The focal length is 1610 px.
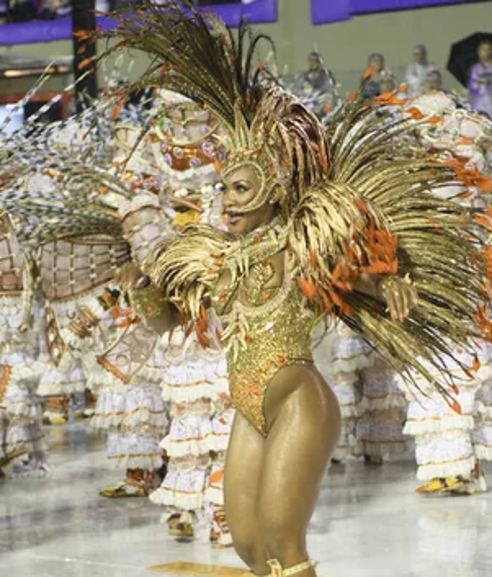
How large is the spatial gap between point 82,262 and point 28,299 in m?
0.81

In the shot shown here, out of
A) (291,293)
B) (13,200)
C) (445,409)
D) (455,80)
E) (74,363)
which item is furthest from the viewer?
(455,80)

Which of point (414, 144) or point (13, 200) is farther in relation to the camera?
point (13, 200)

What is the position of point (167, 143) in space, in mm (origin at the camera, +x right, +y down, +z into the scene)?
(-310, -574, 6342)

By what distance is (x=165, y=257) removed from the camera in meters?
4.62

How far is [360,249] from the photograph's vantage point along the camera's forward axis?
13.9ft

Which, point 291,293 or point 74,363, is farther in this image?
point 74,363

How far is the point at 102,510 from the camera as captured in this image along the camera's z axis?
25.3 ft

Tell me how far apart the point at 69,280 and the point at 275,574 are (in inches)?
101

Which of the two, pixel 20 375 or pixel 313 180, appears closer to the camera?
pixel 313 180

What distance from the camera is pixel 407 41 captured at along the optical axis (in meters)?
17.2

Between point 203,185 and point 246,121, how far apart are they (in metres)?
2.27

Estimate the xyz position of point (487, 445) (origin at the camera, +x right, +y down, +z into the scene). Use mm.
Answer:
(1194, 775, 7910)

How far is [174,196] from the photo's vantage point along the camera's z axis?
19.7ft

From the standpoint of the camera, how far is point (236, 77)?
14.6 ft

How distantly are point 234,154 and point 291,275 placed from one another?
384 mm

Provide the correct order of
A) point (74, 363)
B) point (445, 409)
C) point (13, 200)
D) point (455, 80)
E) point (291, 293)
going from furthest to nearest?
point (455, 80) → point (74, 363) → point (445, 409) → point (13, 200) → point (291, 293)

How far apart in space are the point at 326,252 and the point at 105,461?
5.12 metres

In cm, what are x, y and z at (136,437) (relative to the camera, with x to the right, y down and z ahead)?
(-55, 75, 805)

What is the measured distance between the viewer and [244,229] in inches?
173

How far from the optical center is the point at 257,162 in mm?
4380

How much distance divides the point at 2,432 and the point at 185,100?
9.93ft

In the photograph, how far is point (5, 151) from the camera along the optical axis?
18.9 ft
